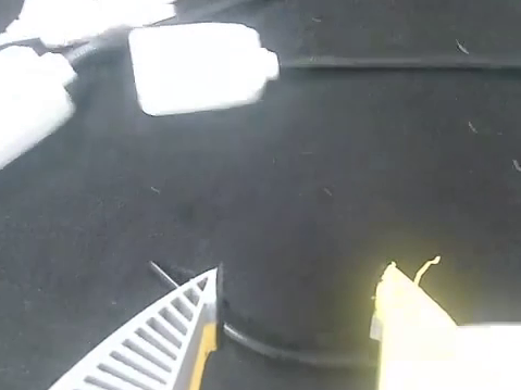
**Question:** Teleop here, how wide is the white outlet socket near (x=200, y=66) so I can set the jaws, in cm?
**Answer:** 3.6 cm

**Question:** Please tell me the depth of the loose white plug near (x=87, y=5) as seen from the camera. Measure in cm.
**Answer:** 20.7 cm

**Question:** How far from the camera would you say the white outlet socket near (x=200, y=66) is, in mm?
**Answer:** 203 mm

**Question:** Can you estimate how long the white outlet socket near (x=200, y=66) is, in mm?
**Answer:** 62 mm

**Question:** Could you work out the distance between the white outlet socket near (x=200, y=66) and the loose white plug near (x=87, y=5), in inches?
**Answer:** 2.1 in

